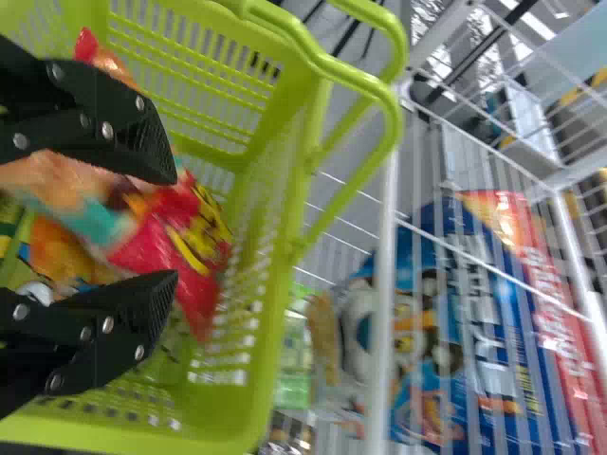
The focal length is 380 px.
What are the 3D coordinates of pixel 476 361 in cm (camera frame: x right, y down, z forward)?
(15.7, 12.7, 34.4)

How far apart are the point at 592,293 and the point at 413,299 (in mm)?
177

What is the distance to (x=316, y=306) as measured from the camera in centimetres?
52.3

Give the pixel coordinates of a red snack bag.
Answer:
[181,257]

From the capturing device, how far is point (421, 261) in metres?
0.418

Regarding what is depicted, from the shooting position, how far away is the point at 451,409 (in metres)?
0.339

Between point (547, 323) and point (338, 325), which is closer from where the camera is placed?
point (547, 323)

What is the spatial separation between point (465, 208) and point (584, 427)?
0.224 m

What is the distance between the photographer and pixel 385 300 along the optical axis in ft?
0.812

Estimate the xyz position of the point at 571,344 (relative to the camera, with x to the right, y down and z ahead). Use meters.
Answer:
(0.249, 0.113, 0.350)

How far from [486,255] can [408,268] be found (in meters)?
0.083

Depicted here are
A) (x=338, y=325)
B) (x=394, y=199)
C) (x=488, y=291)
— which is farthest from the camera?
(x=338, y=325)

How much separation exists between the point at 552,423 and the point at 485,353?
73 mm

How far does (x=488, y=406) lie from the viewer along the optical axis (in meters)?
0.327

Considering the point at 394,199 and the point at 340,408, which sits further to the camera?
the point at 340,408

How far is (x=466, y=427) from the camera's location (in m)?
0.328

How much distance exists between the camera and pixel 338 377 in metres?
0.440

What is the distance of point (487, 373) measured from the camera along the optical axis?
1.110 feet
